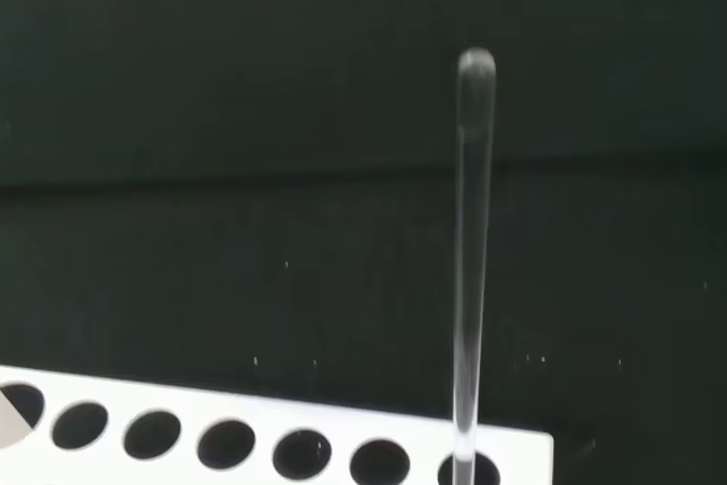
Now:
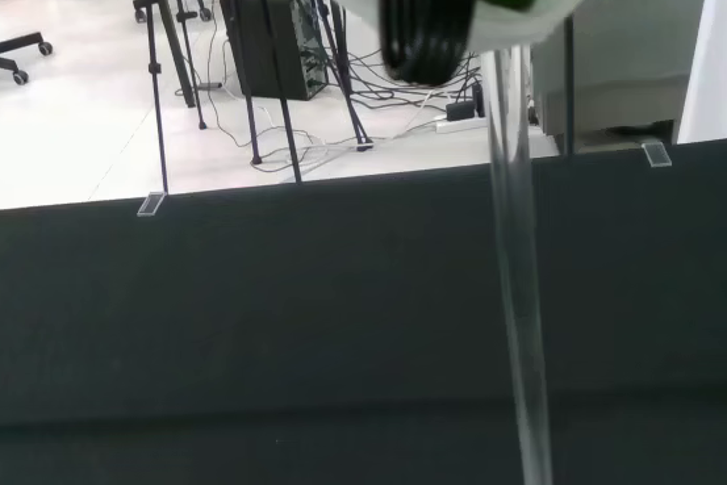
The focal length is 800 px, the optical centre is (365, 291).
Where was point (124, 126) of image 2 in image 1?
out of view
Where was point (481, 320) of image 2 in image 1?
[413, 82]
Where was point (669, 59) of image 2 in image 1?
out of view
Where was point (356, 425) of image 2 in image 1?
[281, 194]
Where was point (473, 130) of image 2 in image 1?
out of view
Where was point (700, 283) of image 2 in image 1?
[640, 44]
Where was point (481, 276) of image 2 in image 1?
[413, 32]
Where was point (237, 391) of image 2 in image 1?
[148, 155]
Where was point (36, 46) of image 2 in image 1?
out of view
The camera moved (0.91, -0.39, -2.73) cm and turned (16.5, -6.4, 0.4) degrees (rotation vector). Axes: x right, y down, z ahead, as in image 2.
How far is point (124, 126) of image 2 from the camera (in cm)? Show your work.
Match in image 1: out of view, so can't triangulate
Depth ≈ 291.5 cm
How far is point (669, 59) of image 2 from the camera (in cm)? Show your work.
Match in image 1: out of view, so can't triangulate
Depth ≈ 196.9 cm
